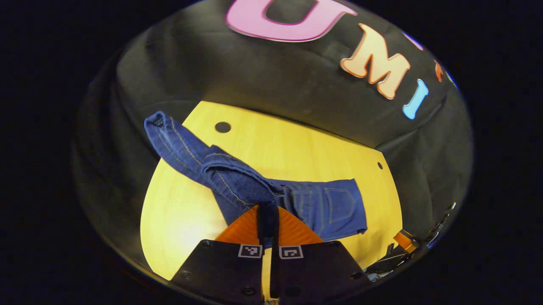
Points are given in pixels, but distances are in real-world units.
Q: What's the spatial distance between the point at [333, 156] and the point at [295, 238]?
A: The distance is about 43.0 centimetres.
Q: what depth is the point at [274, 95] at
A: Somewhere near 39.5 centimetres.
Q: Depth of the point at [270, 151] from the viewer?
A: Depth: 38.2 centimetres.
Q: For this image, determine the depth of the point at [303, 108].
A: Looks like 43.0 centimetres.
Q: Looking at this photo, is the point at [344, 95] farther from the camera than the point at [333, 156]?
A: No
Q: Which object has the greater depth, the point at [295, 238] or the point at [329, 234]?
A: I'd go with the point at [329, 234].
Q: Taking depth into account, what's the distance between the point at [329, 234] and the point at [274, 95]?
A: About 46.7 centimetres.
